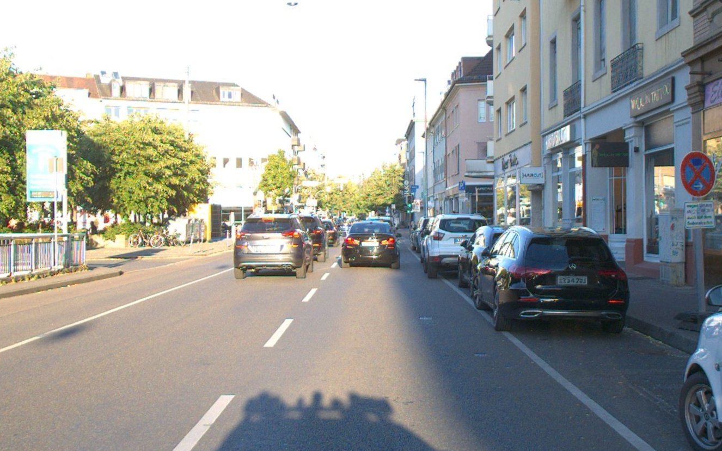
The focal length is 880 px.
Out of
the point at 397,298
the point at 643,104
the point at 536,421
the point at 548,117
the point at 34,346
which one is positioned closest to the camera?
the point at 536,421

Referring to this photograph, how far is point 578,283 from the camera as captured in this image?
38.6 feet

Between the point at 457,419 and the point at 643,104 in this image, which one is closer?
the point at 457,419

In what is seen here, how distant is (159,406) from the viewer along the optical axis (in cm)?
744

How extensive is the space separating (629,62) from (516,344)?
41.2 ft

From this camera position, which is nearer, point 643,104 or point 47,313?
point 47,313

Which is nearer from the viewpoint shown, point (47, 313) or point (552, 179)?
point (47, 313)

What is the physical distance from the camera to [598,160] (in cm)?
2190

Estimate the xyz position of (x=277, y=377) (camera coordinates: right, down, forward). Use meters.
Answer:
(-0.83, 1.44, 8.77)

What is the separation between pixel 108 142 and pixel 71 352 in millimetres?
39134

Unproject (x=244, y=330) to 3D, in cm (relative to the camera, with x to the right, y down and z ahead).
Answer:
(-165, 143, 1263)

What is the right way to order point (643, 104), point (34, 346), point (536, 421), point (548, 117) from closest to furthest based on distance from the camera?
point (536, 421)
point (34, 346)
point (643, 104)
point (548, 117)

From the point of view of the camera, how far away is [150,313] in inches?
592

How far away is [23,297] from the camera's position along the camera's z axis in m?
19.6

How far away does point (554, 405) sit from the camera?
7527 millimetres

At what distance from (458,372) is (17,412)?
14.0 feet

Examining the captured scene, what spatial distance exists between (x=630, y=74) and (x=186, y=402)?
16753 mm

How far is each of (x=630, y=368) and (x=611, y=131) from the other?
17.5m

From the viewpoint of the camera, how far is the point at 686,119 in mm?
17931

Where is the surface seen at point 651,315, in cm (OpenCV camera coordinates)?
(435, 129, 1304)

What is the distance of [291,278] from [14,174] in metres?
19.4

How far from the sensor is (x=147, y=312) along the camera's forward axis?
49.8ft

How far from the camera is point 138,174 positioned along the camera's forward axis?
1883 inches
